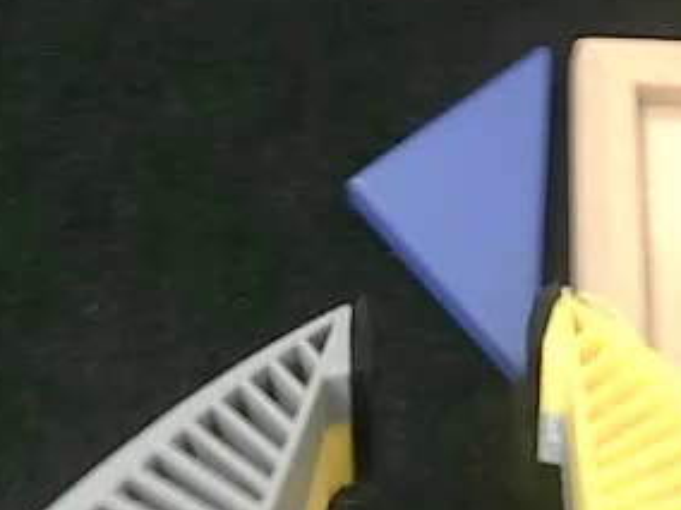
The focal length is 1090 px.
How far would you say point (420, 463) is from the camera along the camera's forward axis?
6.99 inches

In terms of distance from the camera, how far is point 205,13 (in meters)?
0.214

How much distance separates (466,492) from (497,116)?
0.066 metres

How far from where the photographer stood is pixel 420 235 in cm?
18.6

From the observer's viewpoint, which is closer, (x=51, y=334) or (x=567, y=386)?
(x=567, y=386)

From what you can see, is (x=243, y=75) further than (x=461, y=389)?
Yes

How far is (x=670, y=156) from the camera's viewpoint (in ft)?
0.650

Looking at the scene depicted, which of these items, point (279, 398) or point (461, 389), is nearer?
point (279, 398)

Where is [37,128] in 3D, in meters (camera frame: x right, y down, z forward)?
(-0.056, -0.024, 0.204)

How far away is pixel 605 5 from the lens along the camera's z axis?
21.2cm

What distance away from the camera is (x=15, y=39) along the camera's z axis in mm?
212

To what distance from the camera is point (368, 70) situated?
8.17 inches

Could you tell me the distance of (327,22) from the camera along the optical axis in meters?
0.212

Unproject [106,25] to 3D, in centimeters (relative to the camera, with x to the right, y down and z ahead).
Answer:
(-4.5, -4.5, 21.3)

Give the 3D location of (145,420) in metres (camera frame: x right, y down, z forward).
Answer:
(-0.031, 0.026, 0.182)

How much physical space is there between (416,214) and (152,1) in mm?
71

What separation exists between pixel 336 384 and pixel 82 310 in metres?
0.083

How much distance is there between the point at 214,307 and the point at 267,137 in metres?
0.034

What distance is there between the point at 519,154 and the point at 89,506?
115mm

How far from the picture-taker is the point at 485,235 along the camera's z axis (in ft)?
0.609

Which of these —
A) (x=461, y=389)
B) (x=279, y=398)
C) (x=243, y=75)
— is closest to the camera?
(x=279, y=398)

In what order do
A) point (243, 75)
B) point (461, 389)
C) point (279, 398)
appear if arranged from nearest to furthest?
point (279, 398) → point (461, 389) → point (243, 75)

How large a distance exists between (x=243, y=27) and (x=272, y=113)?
2.1 centimetres
